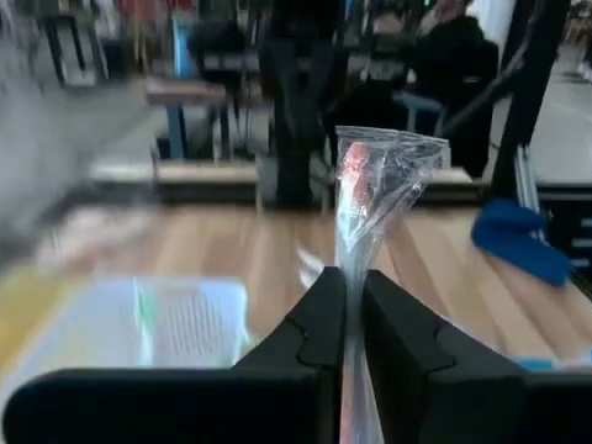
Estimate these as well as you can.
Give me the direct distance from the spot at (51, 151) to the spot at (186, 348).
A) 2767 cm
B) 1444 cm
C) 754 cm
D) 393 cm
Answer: D
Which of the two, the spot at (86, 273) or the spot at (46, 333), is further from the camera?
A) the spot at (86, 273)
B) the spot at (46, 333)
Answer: A
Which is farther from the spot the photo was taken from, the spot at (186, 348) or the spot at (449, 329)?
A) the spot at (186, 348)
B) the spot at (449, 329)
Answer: A
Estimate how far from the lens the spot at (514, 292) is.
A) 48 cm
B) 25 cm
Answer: A
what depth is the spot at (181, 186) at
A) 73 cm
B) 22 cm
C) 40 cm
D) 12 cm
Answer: A
